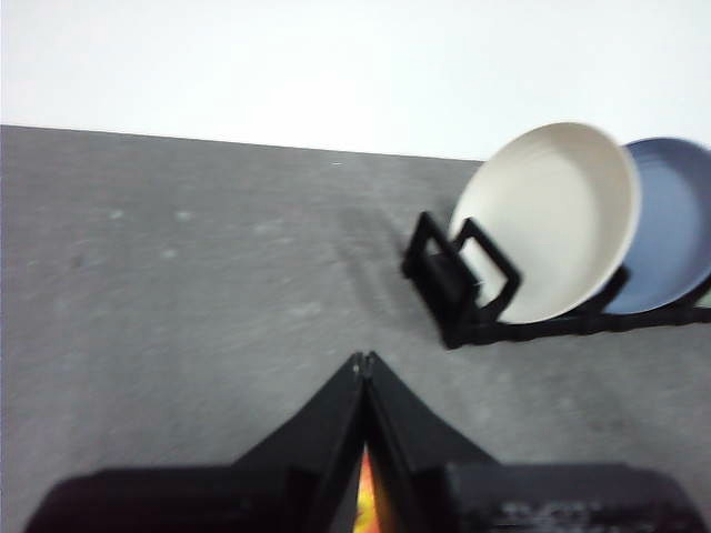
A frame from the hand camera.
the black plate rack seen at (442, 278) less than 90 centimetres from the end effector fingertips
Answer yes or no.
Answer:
yes
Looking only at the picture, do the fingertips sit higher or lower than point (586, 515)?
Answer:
higher
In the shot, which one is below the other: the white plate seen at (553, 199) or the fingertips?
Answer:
the fingertips
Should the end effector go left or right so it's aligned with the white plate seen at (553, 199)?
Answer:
right
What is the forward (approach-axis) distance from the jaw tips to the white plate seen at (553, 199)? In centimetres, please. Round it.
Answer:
roughly 39 centimetres
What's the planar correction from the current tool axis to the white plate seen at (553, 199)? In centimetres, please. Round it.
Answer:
19 centimetres to the right, then 4 centimetres down
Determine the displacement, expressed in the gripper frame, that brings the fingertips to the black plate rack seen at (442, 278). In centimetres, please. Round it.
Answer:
8 centimetres to the right, then 11 centimetres down, then 34 centimetres forward
